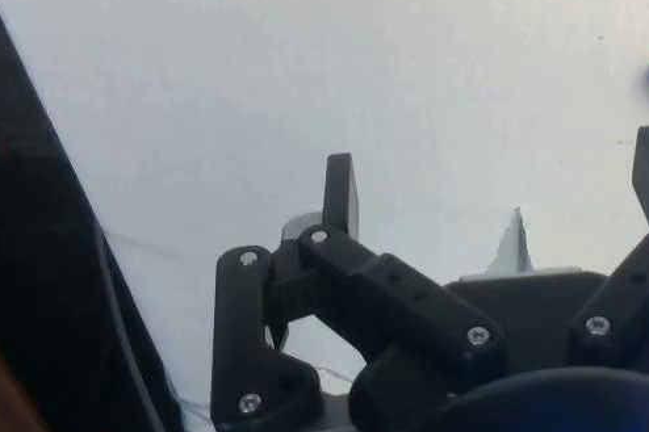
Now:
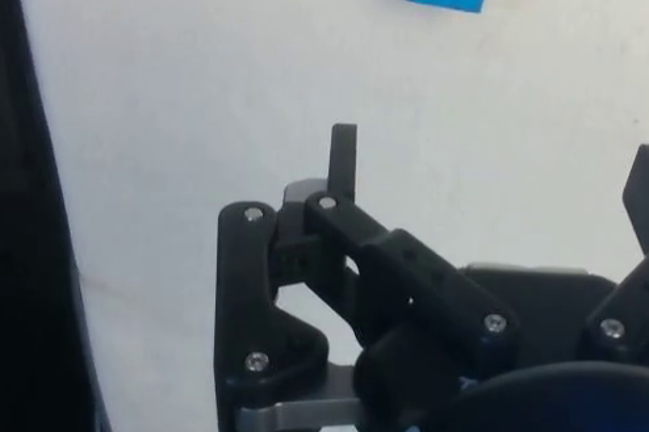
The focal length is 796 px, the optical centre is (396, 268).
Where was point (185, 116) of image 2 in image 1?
[163, 89]
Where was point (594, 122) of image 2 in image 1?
[558, 44]
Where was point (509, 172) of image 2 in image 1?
[481, 104]
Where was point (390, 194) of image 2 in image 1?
[370, 139]
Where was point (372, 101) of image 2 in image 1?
[331, 53]
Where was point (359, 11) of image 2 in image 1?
out of view
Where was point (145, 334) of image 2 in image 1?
[179, 288]
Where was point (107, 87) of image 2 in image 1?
[88, 72]
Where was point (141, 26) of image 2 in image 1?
[103, 13]
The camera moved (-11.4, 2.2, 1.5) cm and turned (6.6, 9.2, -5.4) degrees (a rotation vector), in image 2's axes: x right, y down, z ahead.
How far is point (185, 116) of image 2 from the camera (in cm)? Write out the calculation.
In image 1: (163, 89)
Lens distortion: small
Corrected for the turn = (163, 89) rotated by (-6.6, -9.2, 5.4) degrees = (38, 148)
Parallax in x = 38 − 185 = -147 px
Pixels from centre = 38 − 396 = -358 px
Depth = (focal length × move right − pixels from centre × move ahead) ÷ parallax = (796 × (-11.4) − (-358) × 1.5) ÷ (-147) = (-9074.4 − (-537)) ÷ (-147) = -8537.4 ÷ (-147) = 58.1 cm
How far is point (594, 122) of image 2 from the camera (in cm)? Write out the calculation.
In image 1: (558, 44)
Lens distortion: small
Corrected for the turn = (558, 44) rotated by (-6.6, -9.2, 5.4) degrees = (441, 153)
Parallax in x = 441 − 594 = -153 px
Pixels from centre = 441 − 396 = 45 px
Depth = (focal length × move right − pixels from centre × move ahead) ÷ parallax = (796 × (-11.4) − 45 × 1.5) ÷ (-153) = (-9074.4 − 67.5) ÷ (-153) = -9141.9 ÷ (-153) = 59.8 cm
